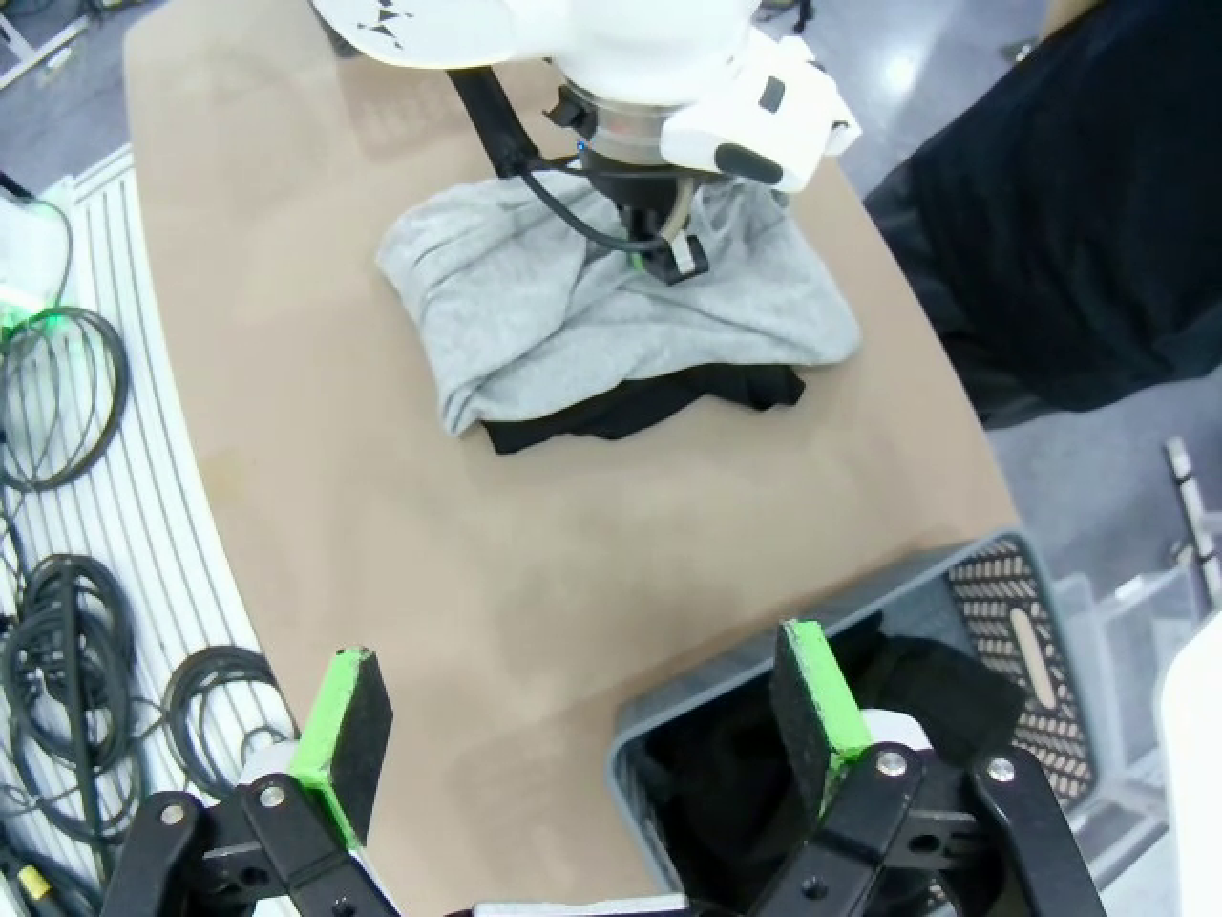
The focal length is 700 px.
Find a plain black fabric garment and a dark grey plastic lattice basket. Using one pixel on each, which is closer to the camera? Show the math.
Plain black fabric garment: at (632, 405), depth ≈ 49.3 cm
Dark grey plastic lattice basket: at (1024, 640), depth ≈ 42.7 cm
Depths: 42.7 < 49.3
Closer: dark grey plastic lattice basket
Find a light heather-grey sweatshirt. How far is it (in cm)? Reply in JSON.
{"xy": [554, 316], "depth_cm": 47.2}
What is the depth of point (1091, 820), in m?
1.325
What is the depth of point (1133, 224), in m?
0.394
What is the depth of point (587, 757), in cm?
48.0
